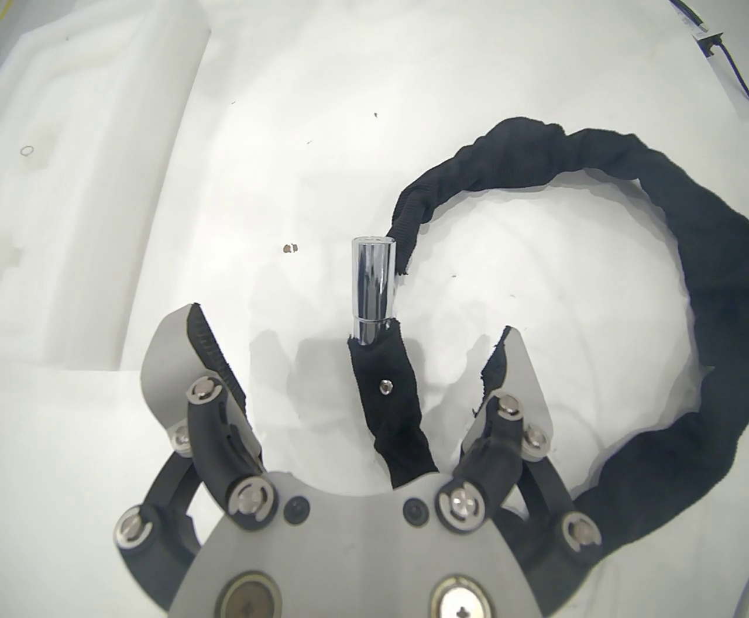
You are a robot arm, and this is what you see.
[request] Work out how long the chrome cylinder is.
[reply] about 0.045 m
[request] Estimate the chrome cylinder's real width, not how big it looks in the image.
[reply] about 0.018 m
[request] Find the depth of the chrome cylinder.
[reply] about 0.116 m
